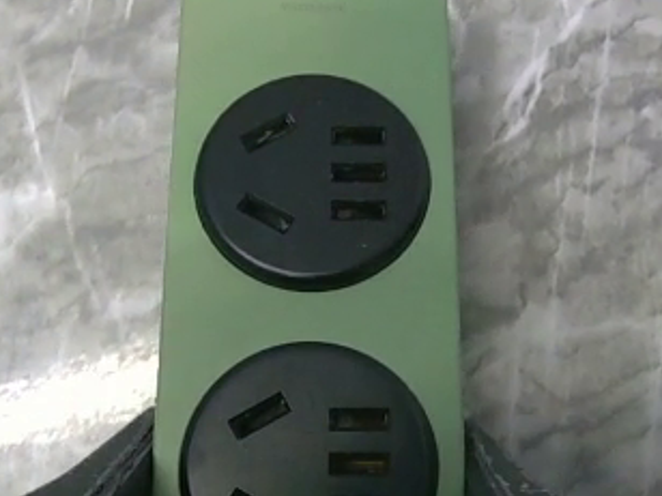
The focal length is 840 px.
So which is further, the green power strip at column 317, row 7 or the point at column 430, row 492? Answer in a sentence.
Between the green power strip at column 317, row 7 and the point at column 430, row 492, the object deeper in the scene is the green power strip at column 317, row 7.
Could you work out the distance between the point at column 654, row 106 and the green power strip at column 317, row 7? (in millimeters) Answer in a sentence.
The green power strip at column 317, row 7 lies at a distance from the point at column 654, row 106 of about 78 mm.
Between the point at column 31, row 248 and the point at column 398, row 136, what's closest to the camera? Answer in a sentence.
Between the point at column 31, row 248 and the point at column 398, row 136, the lens is nearest to the point at column 398, row 136.
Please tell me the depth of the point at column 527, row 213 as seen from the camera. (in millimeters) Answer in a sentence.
The depth of the point at column 527, row 213 is 171 mm.
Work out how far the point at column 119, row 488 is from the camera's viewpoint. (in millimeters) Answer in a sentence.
From where the picture was taken, the point at column 119, row 488 is about 104 mm away.
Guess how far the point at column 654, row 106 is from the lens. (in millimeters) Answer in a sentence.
The camera sees the point at column 654, row 106 at a depth of 178 mm.
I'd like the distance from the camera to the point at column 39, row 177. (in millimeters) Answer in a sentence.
Seen from the camera, the point at column 39, row 177 lies at a depth of 170 mm.
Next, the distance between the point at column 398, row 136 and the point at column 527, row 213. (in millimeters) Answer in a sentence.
The segment joining the point at column 398, row 136 and the point at column 527, row 213 has a length of 48 mm.
